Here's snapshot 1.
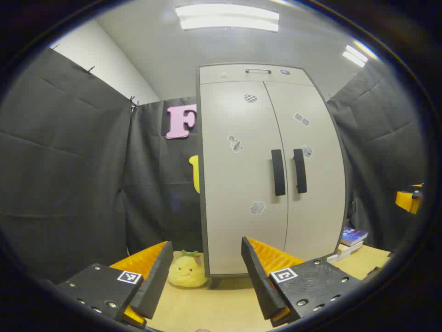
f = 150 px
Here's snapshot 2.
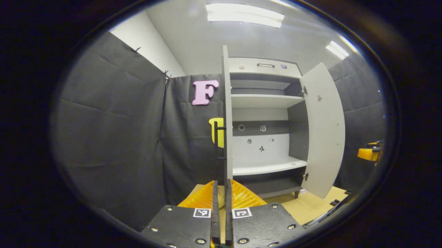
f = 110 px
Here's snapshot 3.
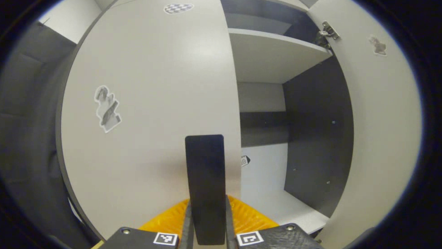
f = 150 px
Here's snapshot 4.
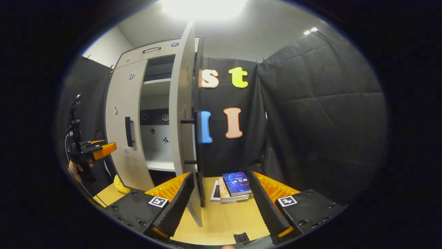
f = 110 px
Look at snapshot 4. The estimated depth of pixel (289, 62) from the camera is 66.1 centimetres.
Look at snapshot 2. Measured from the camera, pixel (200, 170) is 103.4 centimetres away.
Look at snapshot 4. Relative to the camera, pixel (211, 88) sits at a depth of 102.3 centimetres.
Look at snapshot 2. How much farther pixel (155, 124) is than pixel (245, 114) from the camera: 15.8 centimetres.
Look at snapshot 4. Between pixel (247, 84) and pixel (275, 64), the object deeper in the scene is pixel (247, 84).
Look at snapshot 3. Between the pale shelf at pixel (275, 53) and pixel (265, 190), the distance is 50.1 centimetres.
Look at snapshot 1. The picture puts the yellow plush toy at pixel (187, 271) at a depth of 48.2 centimetres.
